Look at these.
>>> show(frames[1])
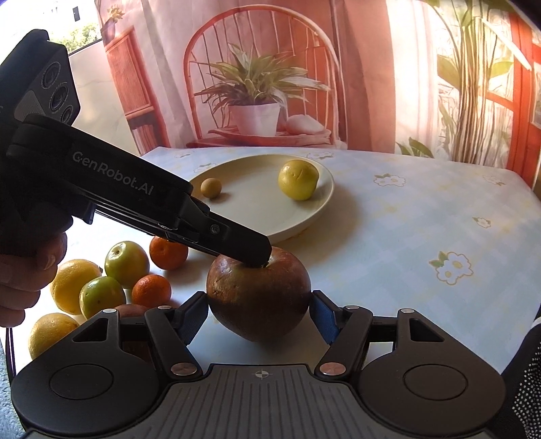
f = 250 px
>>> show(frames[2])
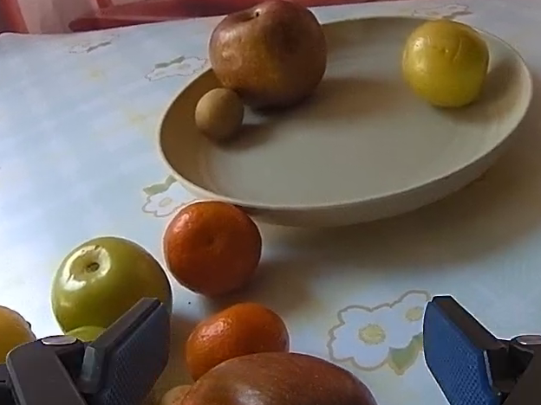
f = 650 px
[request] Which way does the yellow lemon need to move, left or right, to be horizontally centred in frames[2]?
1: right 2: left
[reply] 2
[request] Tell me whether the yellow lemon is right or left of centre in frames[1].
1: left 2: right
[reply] 1
